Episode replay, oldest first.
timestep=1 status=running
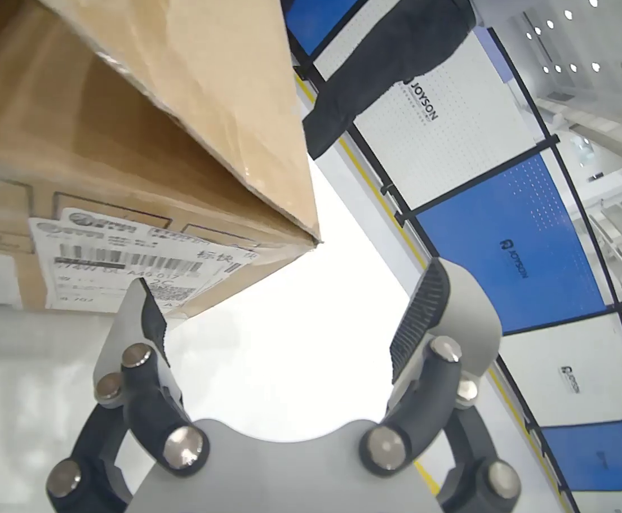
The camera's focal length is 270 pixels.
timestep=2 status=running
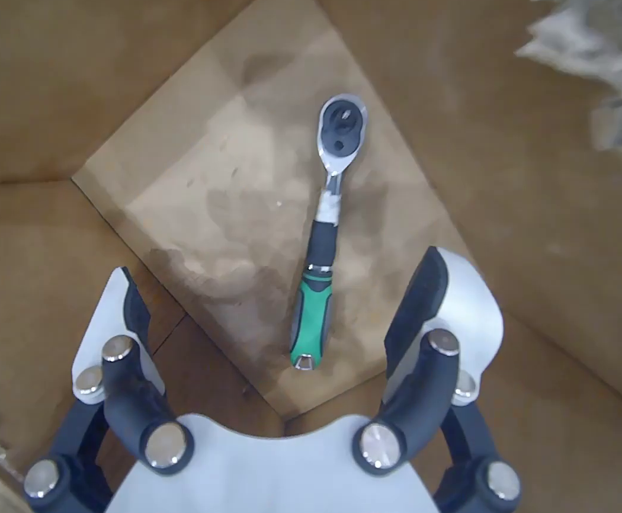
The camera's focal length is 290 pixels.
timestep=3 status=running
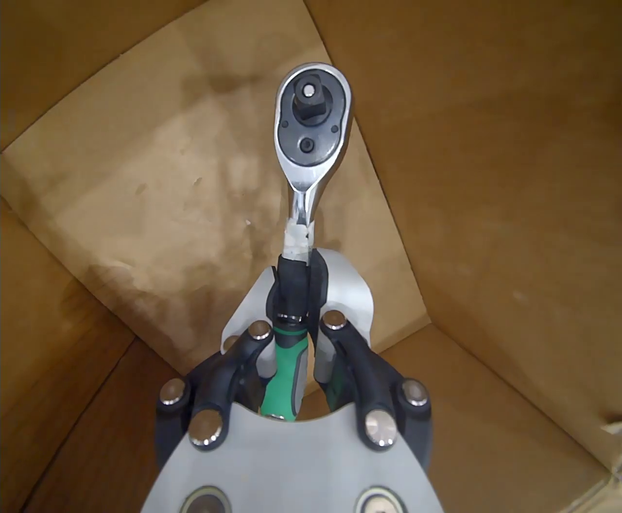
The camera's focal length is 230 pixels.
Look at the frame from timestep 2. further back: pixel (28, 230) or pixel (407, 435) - pixel (28, 230)
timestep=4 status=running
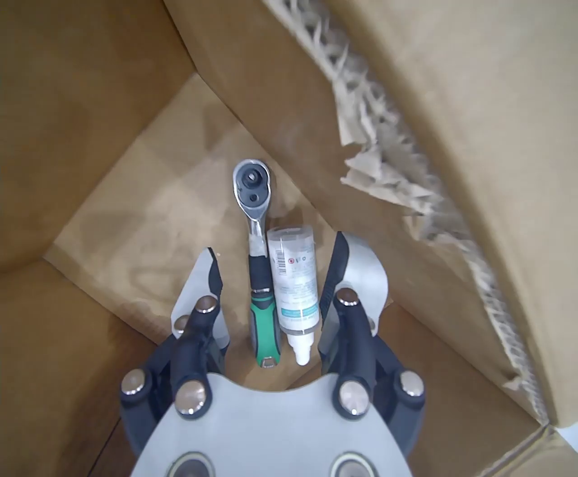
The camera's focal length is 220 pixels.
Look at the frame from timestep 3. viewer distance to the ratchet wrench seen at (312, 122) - 3.5 inches
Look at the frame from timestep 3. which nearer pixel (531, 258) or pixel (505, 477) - pixel (531, 258)
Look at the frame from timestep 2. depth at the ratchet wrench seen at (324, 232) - 7.8 inches
